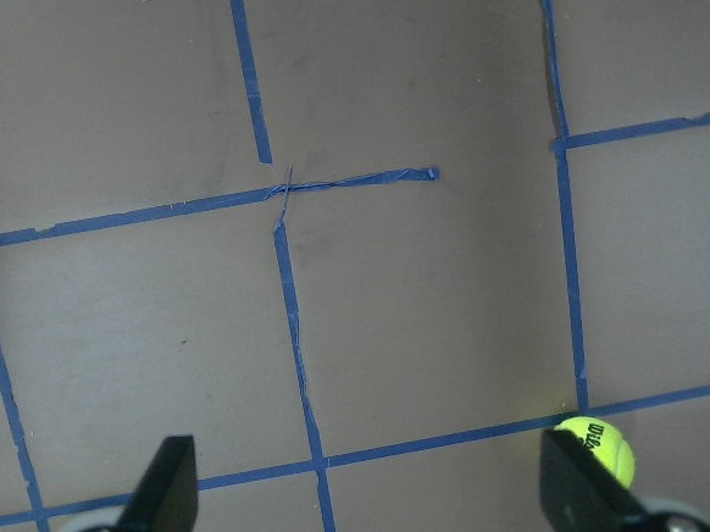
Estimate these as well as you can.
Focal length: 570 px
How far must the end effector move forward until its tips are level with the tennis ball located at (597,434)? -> about 0.280m
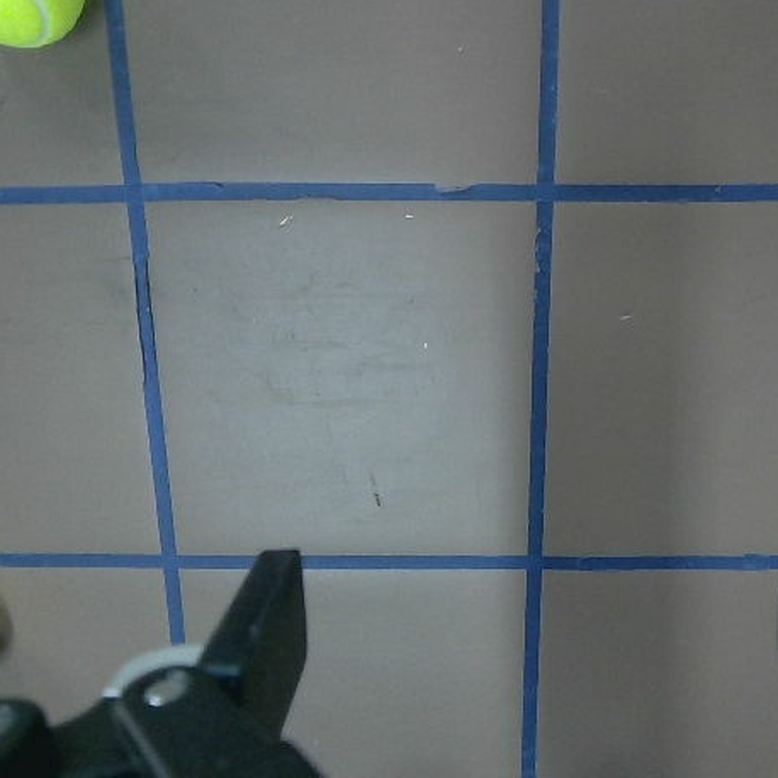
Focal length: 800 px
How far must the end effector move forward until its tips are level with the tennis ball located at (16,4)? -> about 0.261m
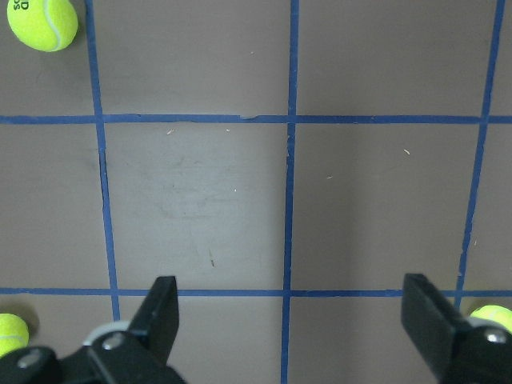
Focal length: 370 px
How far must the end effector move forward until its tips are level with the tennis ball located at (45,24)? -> about 0.260m
